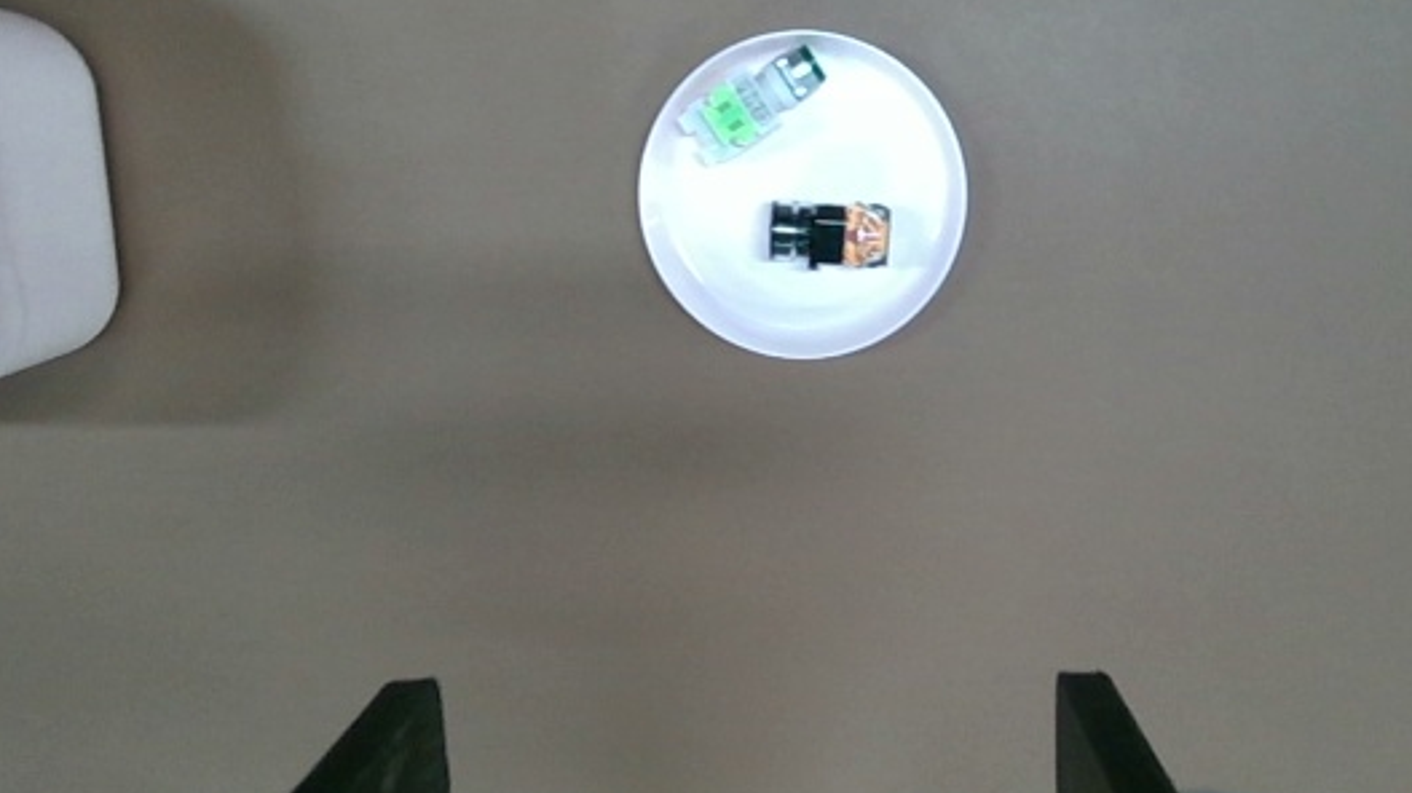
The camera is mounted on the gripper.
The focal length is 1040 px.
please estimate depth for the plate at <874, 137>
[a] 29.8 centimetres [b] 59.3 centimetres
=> [b] 59.3 centimetres
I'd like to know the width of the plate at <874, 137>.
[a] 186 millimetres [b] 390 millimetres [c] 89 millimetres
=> [a] 186 millimetres
